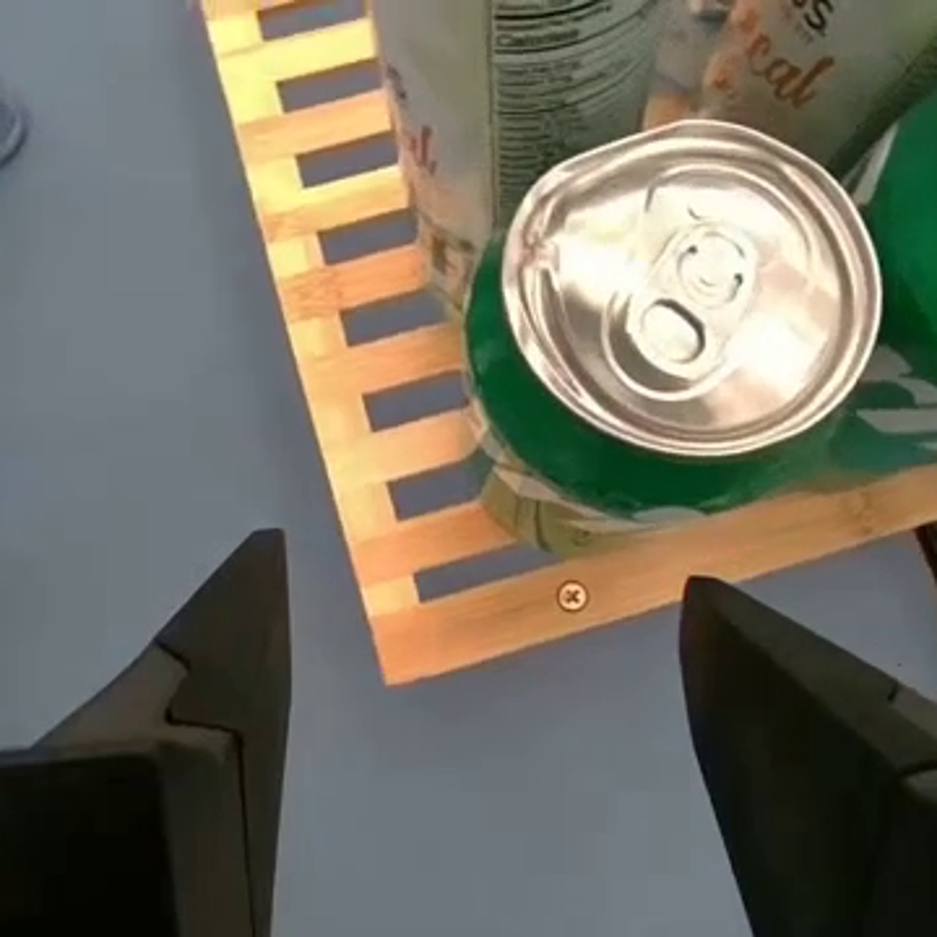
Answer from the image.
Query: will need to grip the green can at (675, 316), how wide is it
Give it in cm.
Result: 6.2
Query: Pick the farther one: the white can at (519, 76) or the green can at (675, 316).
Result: white can
